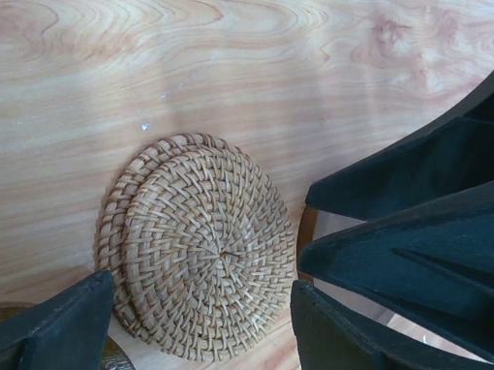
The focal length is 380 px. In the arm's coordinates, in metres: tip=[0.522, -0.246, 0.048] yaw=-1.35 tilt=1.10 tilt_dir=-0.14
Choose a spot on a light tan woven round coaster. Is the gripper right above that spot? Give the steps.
Light tan woven round coaster: pixel (209, 246)
Where the gripper would land: (178, 282)
Offset right in the image ≈ 0.016 m
Offset up in the image ≈ 0.016 m
Image right, in the arm's axes = (cos(yaw), sin(yaw)) = (cos(-1.35), sin(-1.35)) = (0.219, -0.976)
Image up, in the arm's axes = (-sin(yaw), cos(yaw)) = (0.976, 0.219)
Move = offset right × image right + offset up × image up = 0.016 × (0.219, -0.976) + 0.016 × (0.976, 0.219) = (0.019, -0.012) m
Goal = tip + move = (0.522, -0.246) + (0.019, -0.012) = (0.541, -0.258) m
Distance to move = √(0.019² + (-0.012)²) = 0.022 m
Lined up (within 0.02 m)? 0.022 ≥ 0.02, so no
